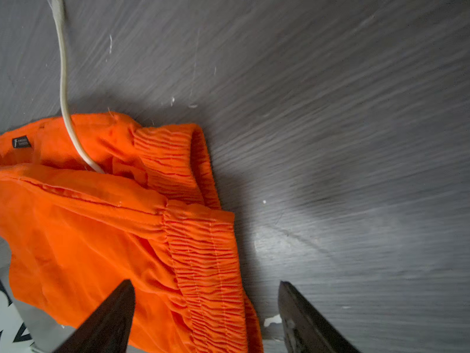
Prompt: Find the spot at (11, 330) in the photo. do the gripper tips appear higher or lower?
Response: Higher

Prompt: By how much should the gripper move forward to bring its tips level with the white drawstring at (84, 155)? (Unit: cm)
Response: 10.0 cm

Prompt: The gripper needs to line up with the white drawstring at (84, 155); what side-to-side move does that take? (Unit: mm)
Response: Left 102 mm

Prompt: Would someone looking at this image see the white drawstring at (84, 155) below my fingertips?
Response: No

